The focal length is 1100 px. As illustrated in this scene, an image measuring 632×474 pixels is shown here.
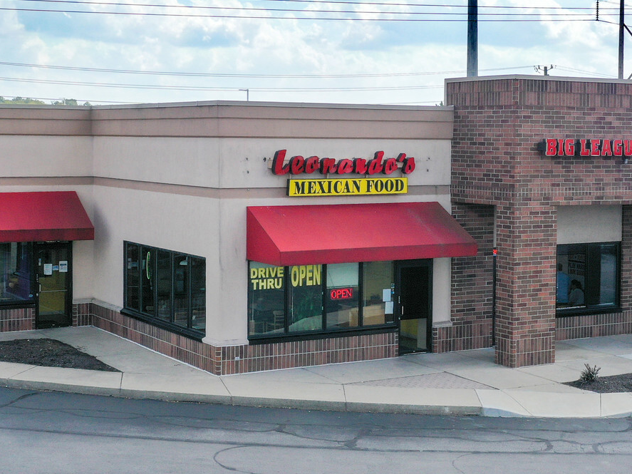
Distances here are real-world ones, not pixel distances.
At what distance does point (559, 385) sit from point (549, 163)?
5074mm

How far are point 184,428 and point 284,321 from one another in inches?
200

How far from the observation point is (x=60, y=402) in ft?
72.2

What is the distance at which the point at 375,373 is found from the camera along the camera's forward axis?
23740 millimetres

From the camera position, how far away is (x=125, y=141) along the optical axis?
92.4 feet

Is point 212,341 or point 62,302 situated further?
point 62,302

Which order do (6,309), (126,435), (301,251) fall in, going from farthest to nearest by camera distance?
(6,309)
(301,251)
(126,435)

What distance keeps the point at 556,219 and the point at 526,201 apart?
1618mm

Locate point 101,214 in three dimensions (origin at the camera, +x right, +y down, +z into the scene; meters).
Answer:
(-5.53, -0.58, 29.75)

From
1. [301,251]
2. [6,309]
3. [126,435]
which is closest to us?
[126,435]

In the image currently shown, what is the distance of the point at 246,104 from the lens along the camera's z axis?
77.4ft

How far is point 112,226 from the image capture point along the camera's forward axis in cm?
2905

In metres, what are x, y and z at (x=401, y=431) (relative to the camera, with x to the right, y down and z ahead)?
(1.52, 3.45, 19.51)

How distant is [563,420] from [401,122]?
8273mm

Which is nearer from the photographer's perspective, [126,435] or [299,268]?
[126,435]

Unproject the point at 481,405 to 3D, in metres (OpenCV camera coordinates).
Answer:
(3.15, 3.23, 20.87)

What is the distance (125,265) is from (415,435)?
11645 millimetres

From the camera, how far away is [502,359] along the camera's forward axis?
80.9ft

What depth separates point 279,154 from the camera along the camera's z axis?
23931mm

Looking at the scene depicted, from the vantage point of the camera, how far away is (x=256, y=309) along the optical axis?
2407 cm

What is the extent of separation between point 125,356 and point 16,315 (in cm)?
499

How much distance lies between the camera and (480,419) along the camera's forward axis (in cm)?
2055

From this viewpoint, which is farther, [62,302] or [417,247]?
[62,302]
